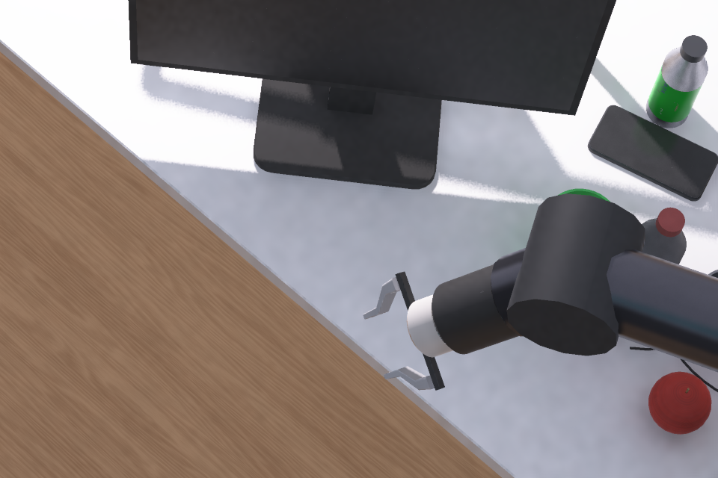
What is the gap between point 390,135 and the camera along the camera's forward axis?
2475 millimetres

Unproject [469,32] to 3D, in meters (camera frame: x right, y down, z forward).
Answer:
(0.122, -0.229, 2.281)

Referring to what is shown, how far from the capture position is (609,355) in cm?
238.3

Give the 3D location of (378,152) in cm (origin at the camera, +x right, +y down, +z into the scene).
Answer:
(2.3, -10.3, 246.4)

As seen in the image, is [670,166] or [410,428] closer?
[670,166]

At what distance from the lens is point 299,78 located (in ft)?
7.889

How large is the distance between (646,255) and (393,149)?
0.619 m

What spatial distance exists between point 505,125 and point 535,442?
410mm

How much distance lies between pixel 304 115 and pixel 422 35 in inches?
9.50

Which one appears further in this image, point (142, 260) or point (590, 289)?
point (142, 260)

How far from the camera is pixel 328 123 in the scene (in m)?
2.475

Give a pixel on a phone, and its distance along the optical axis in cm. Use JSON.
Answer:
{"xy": [653, 152], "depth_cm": 249.6}

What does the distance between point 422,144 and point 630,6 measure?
34.5cm

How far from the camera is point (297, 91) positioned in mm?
2491

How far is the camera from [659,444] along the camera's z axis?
234.0 cm

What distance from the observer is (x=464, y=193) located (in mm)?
2460

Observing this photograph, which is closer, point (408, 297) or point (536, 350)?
point (408, 297)

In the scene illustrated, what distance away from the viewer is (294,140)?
2461 mm
